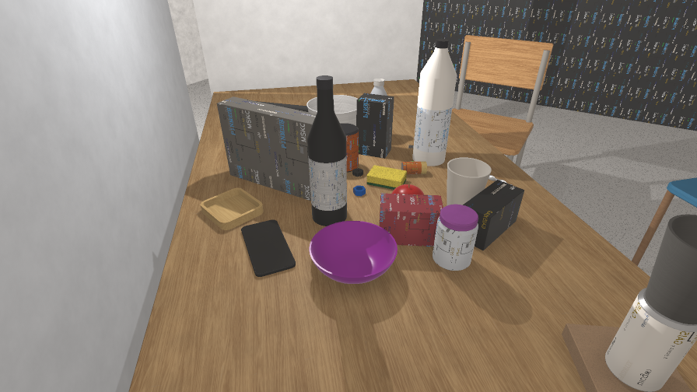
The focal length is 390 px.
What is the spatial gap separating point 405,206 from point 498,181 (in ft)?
0.74

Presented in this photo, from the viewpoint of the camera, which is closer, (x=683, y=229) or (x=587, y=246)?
(x=683, y=229)

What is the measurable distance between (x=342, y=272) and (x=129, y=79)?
27.71 inches

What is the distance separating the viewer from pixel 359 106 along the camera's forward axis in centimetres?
103.9

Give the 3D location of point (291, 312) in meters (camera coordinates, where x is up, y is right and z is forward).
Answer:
(-0.188, -0.092, 0.634)

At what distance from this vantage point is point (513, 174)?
1.01m

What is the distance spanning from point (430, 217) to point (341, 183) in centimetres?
18.7

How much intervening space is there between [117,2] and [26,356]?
0.80m

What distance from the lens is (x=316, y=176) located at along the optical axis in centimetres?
77.1

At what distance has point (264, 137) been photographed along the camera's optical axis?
34.93 inches

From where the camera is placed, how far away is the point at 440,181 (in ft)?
3.23

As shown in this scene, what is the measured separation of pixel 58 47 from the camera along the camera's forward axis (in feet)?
2.09

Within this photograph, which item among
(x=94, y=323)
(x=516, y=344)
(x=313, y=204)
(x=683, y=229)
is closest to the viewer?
(x=683, y=229)

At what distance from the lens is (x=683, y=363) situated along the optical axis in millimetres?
554

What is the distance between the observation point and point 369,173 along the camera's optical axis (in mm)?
965

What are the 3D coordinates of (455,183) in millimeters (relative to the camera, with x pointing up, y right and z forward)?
(25, 221, 813)

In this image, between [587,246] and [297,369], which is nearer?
[297,369]
